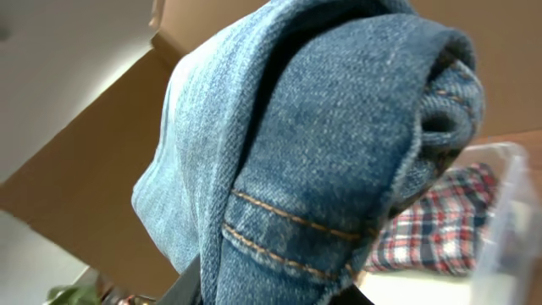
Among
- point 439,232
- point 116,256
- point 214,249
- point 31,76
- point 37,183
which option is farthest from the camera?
point 31,76

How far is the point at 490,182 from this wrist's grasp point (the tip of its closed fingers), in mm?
439

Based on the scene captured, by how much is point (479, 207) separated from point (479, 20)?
273 millimetres

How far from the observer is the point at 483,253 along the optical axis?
29.7cm

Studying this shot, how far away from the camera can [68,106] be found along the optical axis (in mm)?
2011

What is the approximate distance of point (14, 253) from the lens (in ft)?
6.10

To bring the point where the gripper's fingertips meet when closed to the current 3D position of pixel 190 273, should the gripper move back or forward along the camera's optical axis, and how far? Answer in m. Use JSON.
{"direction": "back", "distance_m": 0.028}

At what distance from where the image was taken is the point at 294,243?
0.06 m

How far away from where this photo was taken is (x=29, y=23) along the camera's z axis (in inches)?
75.04

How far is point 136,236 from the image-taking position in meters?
0.89

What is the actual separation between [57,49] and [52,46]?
35 mm

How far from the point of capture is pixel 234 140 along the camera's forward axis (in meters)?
0.06

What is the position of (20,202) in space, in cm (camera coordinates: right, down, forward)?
(-68.0, 13.9, 74.7)

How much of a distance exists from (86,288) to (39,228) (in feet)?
3.80

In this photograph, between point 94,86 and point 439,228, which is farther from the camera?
point 94,86

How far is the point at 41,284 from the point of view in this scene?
6.254 ft

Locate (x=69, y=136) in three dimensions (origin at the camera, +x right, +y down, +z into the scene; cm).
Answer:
(-57.9, -4.3, 79.4)

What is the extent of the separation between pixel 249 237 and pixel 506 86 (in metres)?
0.58

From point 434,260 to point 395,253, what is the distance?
0.06 meters

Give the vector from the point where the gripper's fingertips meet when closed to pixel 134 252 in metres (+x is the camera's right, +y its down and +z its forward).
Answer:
(-0.437, 0.293, 0.794)

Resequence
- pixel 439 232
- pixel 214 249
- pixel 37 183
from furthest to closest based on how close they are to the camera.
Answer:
pixel 37 183, pixel 439 232, pixel 214 249

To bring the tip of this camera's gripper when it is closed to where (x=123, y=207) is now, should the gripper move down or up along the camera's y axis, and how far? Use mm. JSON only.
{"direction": "down", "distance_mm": 145}

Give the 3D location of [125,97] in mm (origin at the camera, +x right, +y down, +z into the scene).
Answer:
(-453, -173, 868)

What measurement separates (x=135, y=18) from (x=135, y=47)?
228mm

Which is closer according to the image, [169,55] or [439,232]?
[439,232]

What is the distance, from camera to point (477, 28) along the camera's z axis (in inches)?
16.13

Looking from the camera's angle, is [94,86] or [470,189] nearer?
[470,189]
